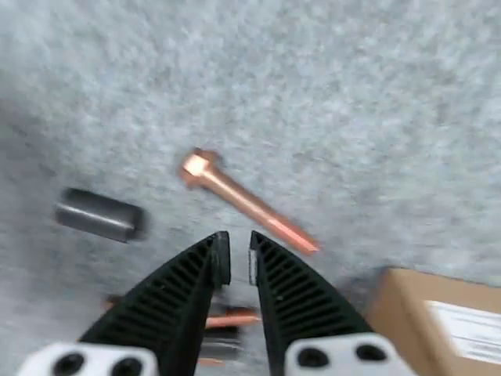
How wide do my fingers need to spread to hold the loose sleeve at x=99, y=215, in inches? 0.7
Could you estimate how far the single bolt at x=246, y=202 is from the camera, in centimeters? 15.3
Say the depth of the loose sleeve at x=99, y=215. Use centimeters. 15.6
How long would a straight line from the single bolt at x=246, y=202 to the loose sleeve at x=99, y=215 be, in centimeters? 6.5
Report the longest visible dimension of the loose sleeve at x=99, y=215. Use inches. 1.6
